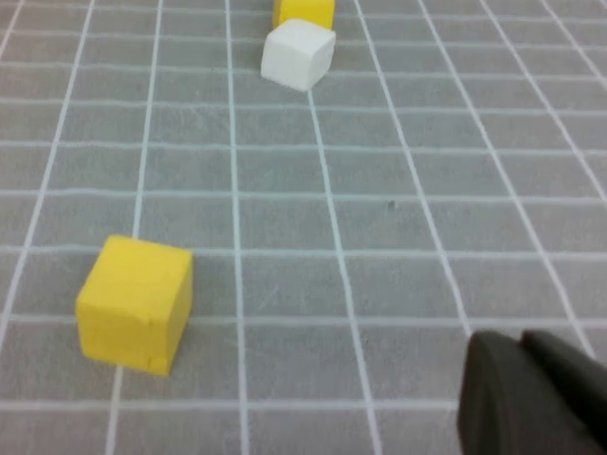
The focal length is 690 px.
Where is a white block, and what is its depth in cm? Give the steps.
Location: (300, 48)
Edges: (286, 86), (308, 21)
Size in pixels = √((308 - 286)² + (86 - 21)²) = 69 px
Physical size ≈ 4.3 cm
Depth = focal length · physical size / size in pixels = 690 · 4.3 / 69 = 43.0 cm
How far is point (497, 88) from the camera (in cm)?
44.7
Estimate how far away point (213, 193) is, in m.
0.357
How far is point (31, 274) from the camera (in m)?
0.311
